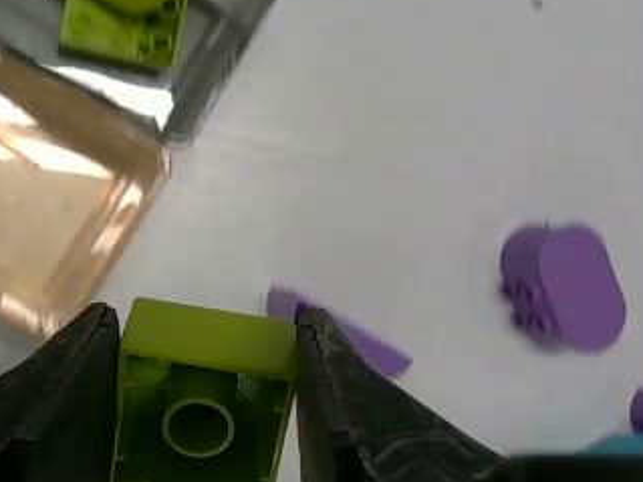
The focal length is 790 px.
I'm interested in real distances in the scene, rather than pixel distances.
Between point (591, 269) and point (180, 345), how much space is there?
0.29m

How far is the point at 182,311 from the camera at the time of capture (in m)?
0.14

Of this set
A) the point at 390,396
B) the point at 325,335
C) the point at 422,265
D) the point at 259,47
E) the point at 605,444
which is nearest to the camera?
the point at 390,396

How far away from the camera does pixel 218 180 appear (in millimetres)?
351

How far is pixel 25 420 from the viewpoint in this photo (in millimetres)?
87

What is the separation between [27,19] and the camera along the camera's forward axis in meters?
0.32

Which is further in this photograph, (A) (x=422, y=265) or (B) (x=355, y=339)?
(A) (x=422, y=265)

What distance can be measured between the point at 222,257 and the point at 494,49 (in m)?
0.17

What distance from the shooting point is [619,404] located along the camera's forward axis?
1.412ft

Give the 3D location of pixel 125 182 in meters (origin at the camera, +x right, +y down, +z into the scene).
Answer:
(-0.084, -0.025, 0.334)

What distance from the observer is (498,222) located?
0.40 meters

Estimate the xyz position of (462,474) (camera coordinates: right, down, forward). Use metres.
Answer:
(0.013, 0.021, 0.074)

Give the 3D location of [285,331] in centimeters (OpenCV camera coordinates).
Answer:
(-0.7, 1.7, 14.7)

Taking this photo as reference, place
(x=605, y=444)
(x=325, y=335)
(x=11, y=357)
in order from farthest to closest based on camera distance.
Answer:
1. (x=605, y=444)
2. (x=11, y=357)
3. (x=325, y=335)

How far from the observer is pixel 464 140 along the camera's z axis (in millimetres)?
395

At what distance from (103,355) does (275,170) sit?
243mm

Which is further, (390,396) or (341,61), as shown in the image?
(341,61)

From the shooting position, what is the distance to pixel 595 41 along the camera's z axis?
42.2cm

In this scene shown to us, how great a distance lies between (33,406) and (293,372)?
0.06m

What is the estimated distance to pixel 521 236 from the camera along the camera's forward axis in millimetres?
396

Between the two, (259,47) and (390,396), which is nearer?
(390,396)

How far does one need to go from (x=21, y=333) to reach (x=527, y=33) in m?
0.28

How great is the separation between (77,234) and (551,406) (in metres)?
0.25
